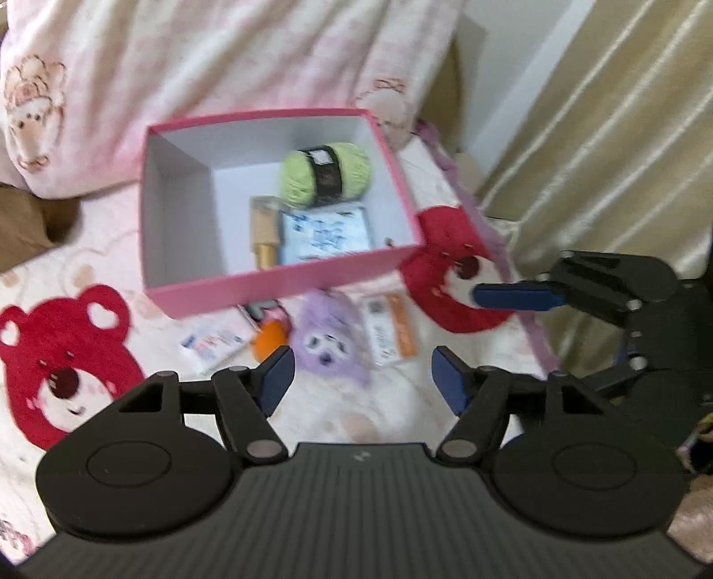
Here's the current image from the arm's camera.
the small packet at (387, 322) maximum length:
3.4 inches.
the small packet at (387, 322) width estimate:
2.3 inches.
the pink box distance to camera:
15.6 inches.
